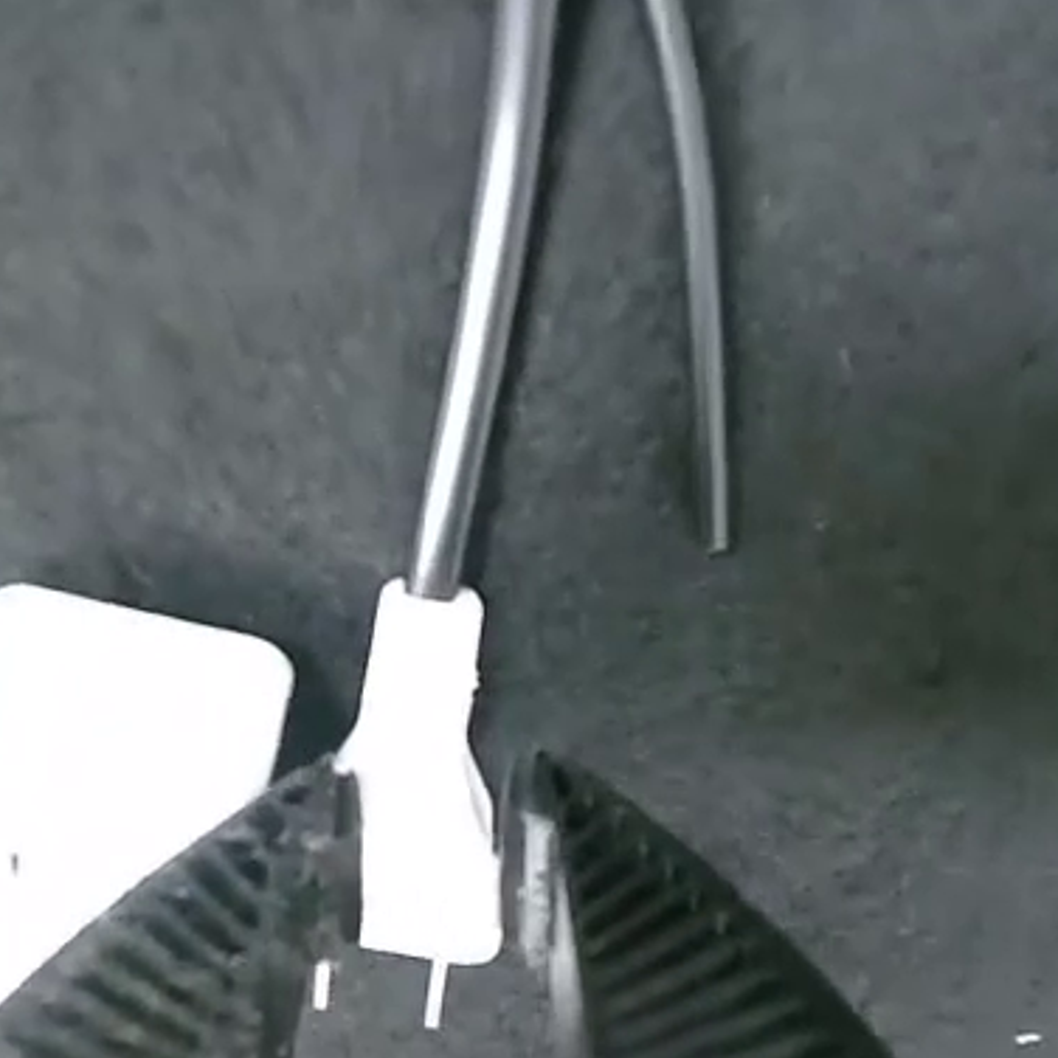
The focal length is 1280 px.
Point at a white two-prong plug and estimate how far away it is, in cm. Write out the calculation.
Pixel: (423, 794)
Endpoints: (361, 807), (487, 800)
Size in pixels = sqrt((487 - 361)**2 + (807 - 800)**2) = 126 px
True size ~ 1.3 cm
Distance from the camera = focal length * true size / size in pixels = 1280 * 1.3 / 126 = 13.2 cm
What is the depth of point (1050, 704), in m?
0.124
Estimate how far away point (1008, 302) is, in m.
0.103
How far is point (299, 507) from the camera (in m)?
0.116
